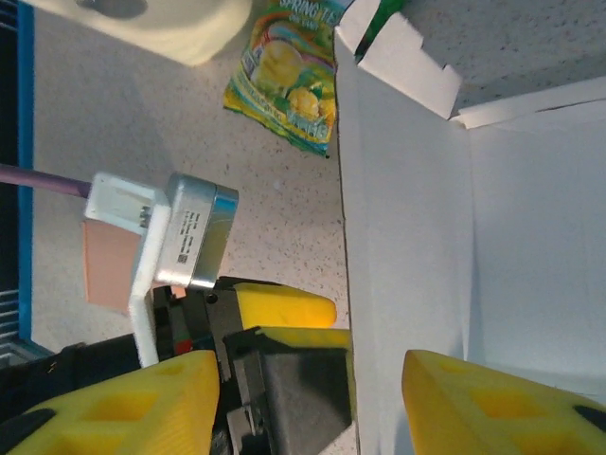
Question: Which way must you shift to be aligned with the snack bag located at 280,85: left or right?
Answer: left

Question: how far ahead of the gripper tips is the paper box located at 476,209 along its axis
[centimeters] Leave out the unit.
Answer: 18.3

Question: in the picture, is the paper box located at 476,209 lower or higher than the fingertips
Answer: higher

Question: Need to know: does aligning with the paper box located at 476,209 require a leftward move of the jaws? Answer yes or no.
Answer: no

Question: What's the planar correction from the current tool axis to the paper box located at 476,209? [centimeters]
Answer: right by 12.4; down by 3.3

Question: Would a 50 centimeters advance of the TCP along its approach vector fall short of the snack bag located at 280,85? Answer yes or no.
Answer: no

